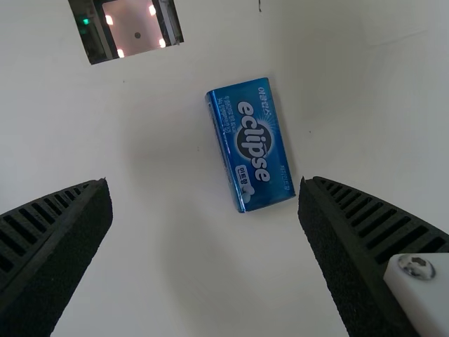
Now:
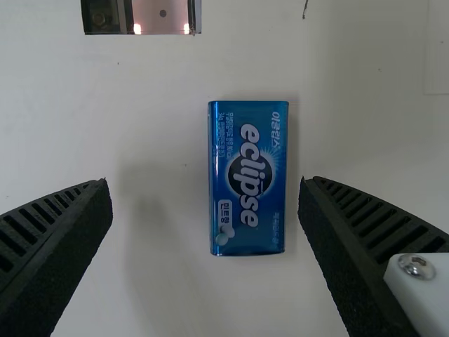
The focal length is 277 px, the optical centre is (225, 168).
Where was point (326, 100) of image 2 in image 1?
[294, 70]
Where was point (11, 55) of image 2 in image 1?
[33, 96]
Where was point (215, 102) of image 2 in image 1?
[212, 91]
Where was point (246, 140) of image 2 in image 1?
[244, 114]
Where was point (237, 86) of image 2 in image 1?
[223, 76]
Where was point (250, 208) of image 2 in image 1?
[261, 167]
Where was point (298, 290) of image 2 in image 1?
hidden
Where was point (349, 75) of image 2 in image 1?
[306, 46]
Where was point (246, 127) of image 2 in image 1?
[241, 104]
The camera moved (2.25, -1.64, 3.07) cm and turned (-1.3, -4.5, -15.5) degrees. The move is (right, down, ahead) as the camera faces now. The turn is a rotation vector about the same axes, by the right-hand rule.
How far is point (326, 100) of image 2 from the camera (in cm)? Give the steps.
In image 1: (294, 70)
Lens distortion: small
Corrected for the turn = (294, 70) rotated by (1.3, 4.5, 15.5) degrees = (344, 86)
Parallax in x = 344 - 326 = 18 px
Pixels from centre = 344 - 225 = 119 px
Depth = (focal length * move right - pixels from centre * move ahead) / parallax = (277 * 2.25 - 119 * 3.07) / 18 = (623.25 - 365.33) / 18 = 257.92 / 18 = 14.3 cm
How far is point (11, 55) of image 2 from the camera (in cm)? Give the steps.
In image 1: (33, 96)
Lens distortion: small
Corrected for the turn = (33, 96) rotated by (1.3, 4.5, 15.5) degrees = (87, 49)
Parallax in x = 87 - 11 = 76 px
Pixels from centre = 87 - 225 = -138 px
Depth = (focal length * move right - pixels from centre * move ahead) / parallax = (277 * 2.25 - (-138) * 3.07) / 76 = (623.25 - (-423.66)) / 76 = 1046.91 / 76 = 13.8 cm
